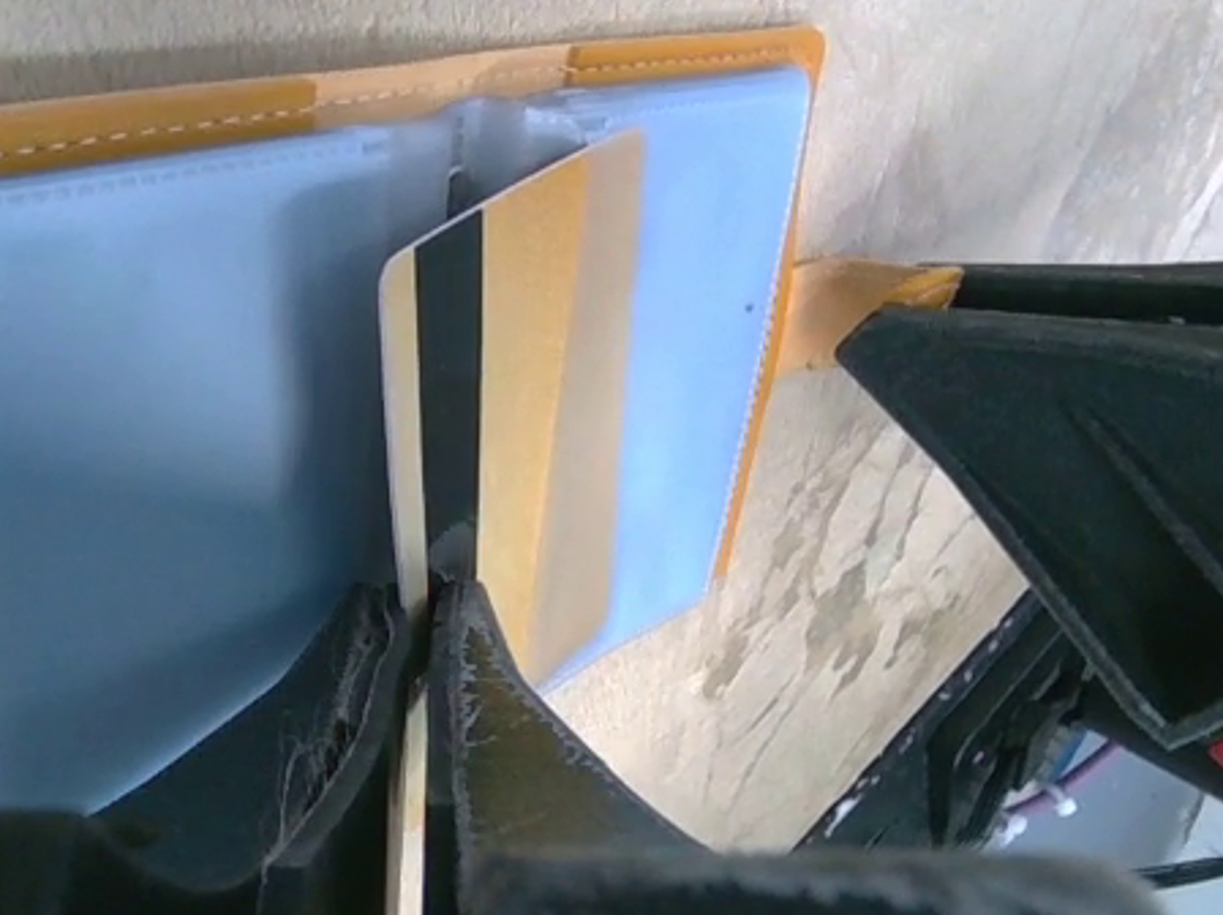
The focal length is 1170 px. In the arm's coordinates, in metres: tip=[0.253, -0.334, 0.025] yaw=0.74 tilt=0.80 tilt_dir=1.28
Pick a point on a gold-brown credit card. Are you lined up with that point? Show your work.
Gold-brown credit card: at (537, 374)
Spot straight below the gripper: (342, 553)
Offset right in the image ≈ 0.024 m
Offset up in the image ≈ 0.024 m
Image right, in the arm's axes = (cos(yaw), sin(yaw)) = (cos(0.74), sin(0.74)) = (0.738, 0.674)
Image up, in the arm's axes = (-sin(yaw), cos(yaw)) = (-0.674, 0.738)
Move = offset right * image right + offset up * image up = 0.024 * (0.738, 0.674) + 0.024 * (-0.674, 0.738) = (0.002, 0.034) m
Target = tip + move = (0.253, -0.334) + (0.002, 0.034) = (0.255, -0.300) m
Distance to move = sqrt(0.002^2 + 0.034^2) = 0.034 m
Lined up (within 0.02 m)? 0.034 >= 0.02, so no
